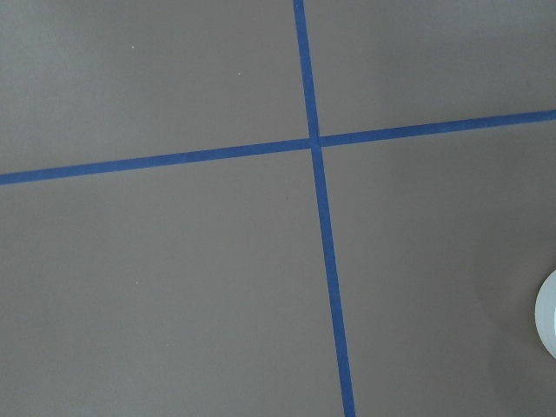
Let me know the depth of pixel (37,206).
375 millimeters
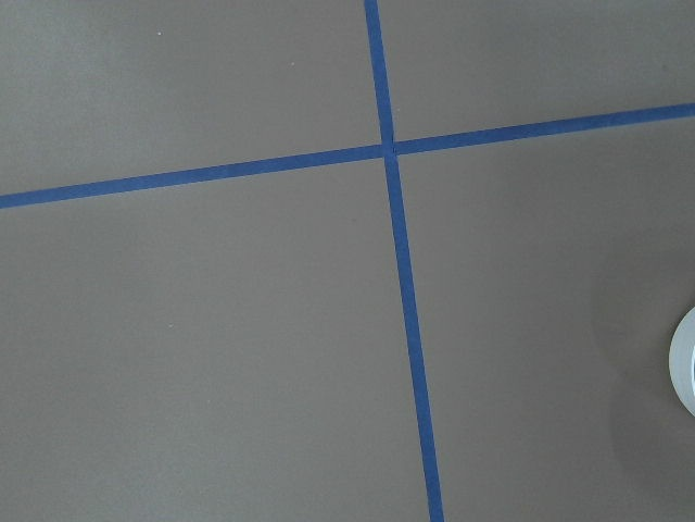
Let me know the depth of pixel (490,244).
368 millimeters
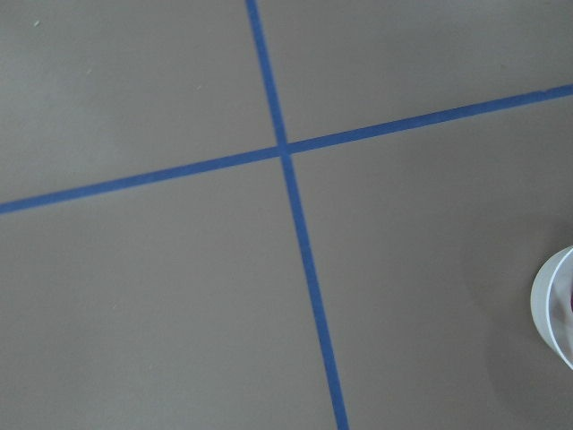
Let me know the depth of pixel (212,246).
370 millimeters
